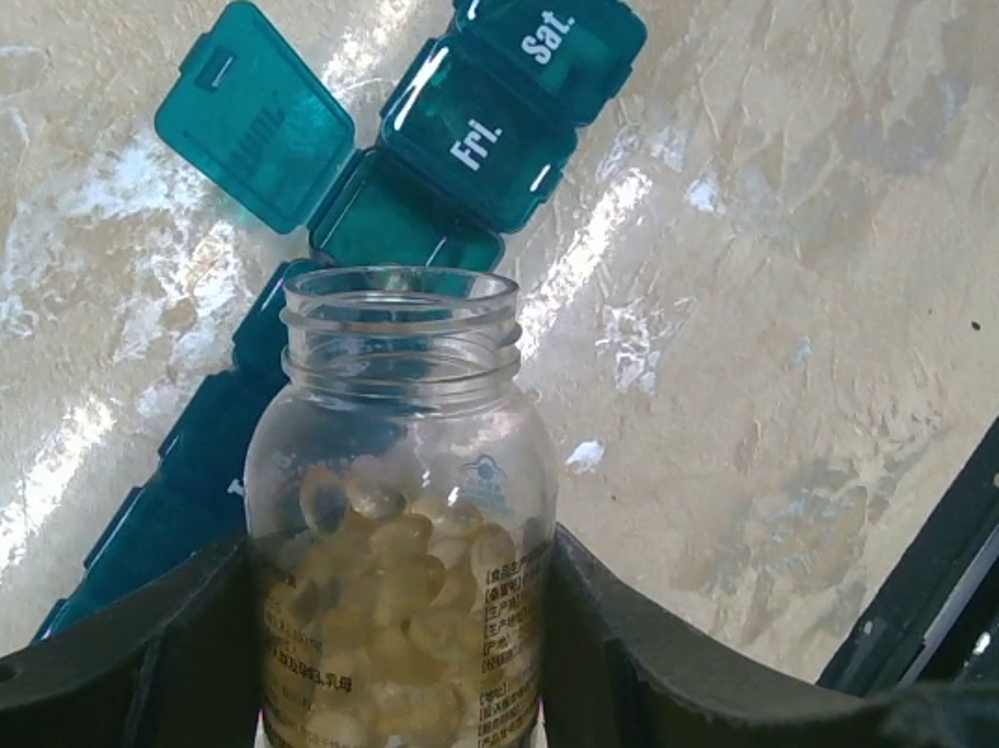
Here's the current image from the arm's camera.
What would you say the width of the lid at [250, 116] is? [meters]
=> 0.038 m.
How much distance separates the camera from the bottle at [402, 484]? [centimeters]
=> 10.4 cm.
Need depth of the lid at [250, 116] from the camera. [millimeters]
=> 131 mm.
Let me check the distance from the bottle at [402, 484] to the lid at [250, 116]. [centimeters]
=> 7.6 cm.
